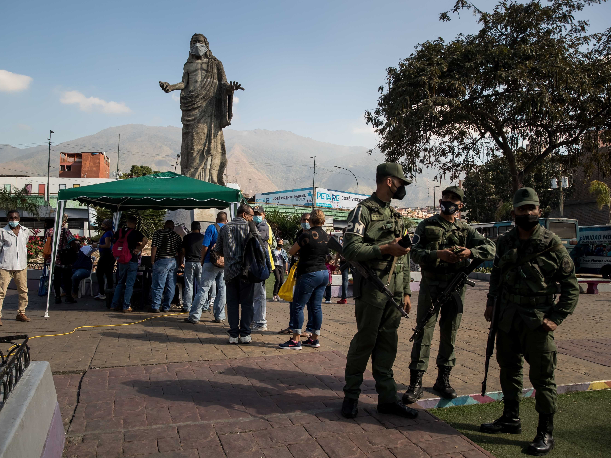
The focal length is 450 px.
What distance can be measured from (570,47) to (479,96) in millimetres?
3041

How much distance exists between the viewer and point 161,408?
145 inches

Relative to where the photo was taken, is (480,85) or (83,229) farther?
(83,229)

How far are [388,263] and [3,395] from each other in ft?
8.87

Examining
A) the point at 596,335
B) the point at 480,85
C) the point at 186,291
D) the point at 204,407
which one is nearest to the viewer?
the point at 204,407

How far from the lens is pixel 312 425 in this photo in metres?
3.43

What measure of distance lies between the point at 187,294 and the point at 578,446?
6.79 m

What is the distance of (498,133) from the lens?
1498 centimetres

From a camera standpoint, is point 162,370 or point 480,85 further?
point 480,85

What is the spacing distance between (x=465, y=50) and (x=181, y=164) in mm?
9613

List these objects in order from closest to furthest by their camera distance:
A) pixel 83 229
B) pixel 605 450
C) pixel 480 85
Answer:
pixel 605 450, pixel 480 85, pixel 83 229

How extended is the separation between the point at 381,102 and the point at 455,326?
42.0ft

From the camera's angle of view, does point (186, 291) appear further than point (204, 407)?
Yes

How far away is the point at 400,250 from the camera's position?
3.40 metres

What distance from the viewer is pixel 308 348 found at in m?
5.90

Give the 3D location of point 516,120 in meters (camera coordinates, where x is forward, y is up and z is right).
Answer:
(14.58, 3.53, 6.85)

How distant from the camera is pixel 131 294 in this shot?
8567 mm

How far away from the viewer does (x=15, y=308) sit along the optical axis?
8.82m

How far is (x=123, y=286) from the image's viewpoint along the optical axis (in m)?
8.73

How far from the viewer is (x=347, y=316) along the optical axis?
8.76 m

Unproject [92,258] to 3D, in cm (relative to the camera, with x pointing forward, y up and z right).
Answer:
(1022, -68, -494)

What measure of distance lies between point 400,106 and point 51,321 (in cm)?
1161

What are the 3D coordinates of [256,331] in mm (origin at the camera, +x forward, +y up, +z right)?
(6915, -1601, -764)
